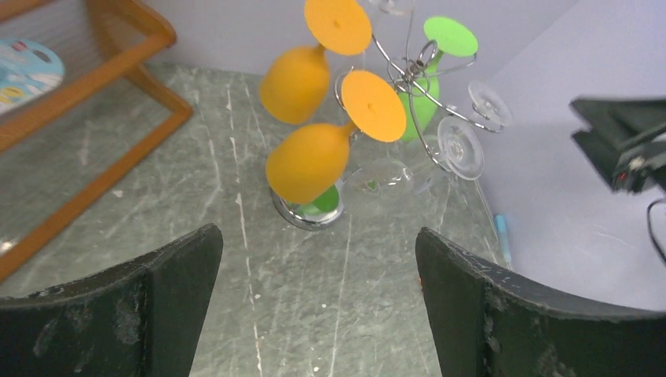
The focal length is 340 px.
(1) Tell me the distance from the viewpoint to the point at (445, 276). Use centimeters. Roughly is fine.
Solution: The depth is 11 cm.
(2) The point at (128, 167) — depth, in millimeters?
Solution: It's about 505 mm away.
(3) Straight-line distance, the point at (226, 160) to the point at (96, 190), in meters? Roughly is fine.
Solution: roughly 0.20 m
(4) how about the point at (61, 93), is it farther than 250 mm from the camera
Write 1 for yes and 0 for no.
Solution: 1
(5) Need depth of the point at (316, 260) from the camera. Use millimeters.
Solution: The depth is 589 mm.
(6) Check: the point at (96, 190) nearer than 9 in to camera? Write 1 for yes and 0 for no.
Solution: 0
